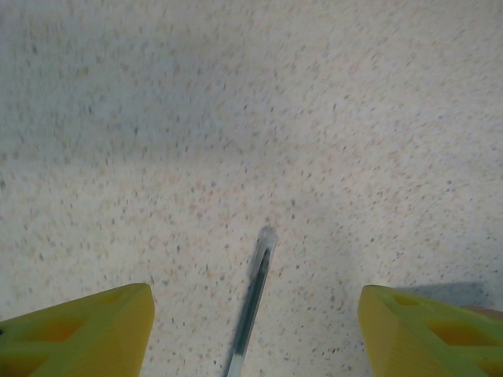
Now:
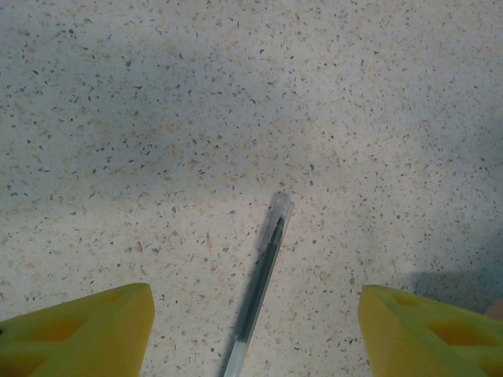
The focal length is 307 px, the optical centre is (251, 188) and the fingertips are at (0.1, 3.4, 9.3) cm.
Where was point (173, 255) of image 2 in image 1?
[179, 285]
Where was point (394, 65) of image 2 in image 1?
[363, 106]
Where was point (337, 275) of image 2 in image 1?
[319, 294]
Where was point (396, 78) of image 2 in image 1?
[366, 117]
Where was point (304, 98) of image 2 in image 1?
[284, 143]
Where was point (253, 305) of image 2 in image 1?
[247, 322]
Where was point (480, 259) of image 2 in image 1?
[450, 272]
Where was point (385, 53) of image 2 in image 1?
[355, 95]
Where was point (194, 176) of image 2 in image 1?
[193, 219]
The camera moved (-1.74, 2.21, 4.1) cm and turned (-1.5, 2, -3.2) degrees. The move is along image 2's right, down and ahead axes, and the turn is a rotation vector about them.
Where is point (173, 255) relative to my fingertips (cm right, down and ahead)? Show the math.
Match in image 1: (179, 285)
Lens distortion: small
Corrected for the turn = (179, 285) rotated by (1.5, -2, 3.2) degrees = (163, 273)
Disparity in y = 273 - 255 = 18 px
Pixels from centre = 273 - 188 = 85 px
Depth = (focal length * move down - pixels from centre * move ahead) / disparity = (307 * 2.21 - 85 * 4.1) / 18 = (678.47 - 348.5) / 18 = 329.97 / 18 = 18.3 cm
Right of the camera = (x - centre x) * depth / focal length = (173 - 251) * 18.3 / 307 = -4.6 cm
Down from the camera = (y - centre y) * depth / focal length = (255 - 188) * 18.3 / 307 = 4.0 cm
From the fingertips = (right, down, depth) - fingertips = (-4.6, 4.0, 18.3) - (0.1, 3.4, 9.3) = (-4.7, 0.6, 9.0) cm
Between the fingers? no
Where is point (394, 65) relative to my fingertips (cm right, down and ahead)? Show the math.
Match in image 1: (363, 106)
Lens distortion: small
Corrected for the turn = (363, 106) rotated by (1.5, -2, 3.2) degrees = (356, 104)
Disparity in y = 104 - 65 = 39 px
Pixels from centre = 104 - 188 = -84 px
Depth = (focal length * move down - pixels from centre * move ahead) / disparity = (307 * 2.21 - (-84) * 4.1) / 39 = (678.47 - (-344.4)) / 39 = 1022.87 / 39 = 26.2 cm
Right of the camera = (x - centre x) * depth / focal length = (394 - 251) * 26.2 / 307 = 12.2 cm
Down from the camera = (y - centre y) * depth / focal length = (65 - 188) * 26.2 / 307 = -10.5 cm
From the fingertips = (right, down, depth) - fingertips = (12.2, -10.5, 26.2) - (0.1, 3.4, 9.3) = (12.1, -13.9, 16.9) cm
Between the fingers? no
